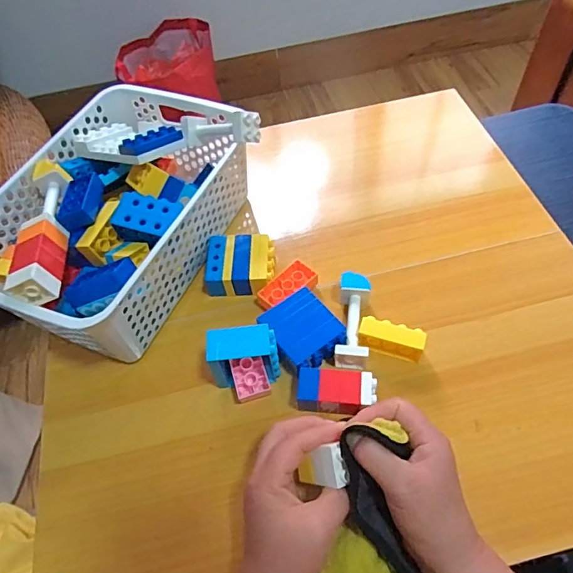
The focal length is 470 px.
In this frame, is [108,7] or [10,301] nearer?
[10,301]

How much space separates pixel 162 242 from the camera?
456 millimetres

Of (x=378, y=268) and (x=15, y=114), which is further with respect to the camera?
(x=15, y=114)

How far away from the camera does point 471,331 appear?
491mm

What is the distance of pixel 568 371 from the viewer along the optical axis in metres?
0.46

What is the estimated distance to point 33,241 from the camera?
438 mm

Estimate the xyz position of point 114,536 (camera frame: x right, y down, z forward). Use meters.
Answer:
(-0.148, 0.215, 0.408)

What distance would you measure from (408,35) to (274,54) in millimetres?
466

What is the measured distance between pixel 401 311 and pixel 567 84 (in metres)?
0.80

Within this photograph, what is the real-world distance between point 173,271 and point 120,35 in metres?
1.47

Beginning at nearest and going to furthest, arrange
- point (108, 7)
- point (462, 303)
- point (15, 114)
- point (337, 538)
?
point (337, 538) < point (462, 303) < point (15, 114) < point (108, 7)

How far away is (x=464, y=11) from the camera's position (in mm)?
1571

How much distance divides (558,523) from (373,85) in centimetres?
153.6

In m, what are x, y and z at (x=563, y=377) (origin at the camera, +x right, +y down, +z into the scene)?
(0.269, 0.089, 0.461)

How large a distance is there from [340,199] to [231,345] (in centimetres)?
33.7

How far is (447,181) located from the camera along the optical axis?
62.9 cm

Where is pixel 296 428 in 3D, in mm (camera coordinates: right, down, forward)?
(8, 116, 388)

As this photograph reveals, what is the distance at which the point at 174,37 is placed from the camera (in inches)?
54.60

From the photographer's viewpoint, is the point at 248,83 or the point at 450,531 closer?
the point at 450,531

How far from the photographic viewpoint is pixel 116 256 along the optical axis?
471 mm

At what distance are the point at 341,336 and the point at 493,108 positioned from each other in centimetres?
134.0

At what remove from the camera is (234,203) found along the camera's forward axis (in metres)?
0.58

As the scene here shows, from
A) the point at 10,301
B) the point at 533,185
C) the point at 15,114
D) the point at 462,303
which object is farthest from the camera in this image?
the point at 15,114
